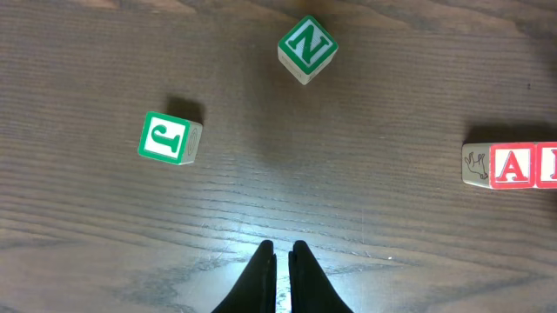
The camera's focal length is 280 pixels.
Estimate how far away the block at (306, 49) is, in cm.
17.7
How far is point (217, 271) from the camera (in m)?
0.22
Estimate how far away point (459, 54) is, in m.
0.21
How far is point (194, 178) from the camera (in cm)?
21.7
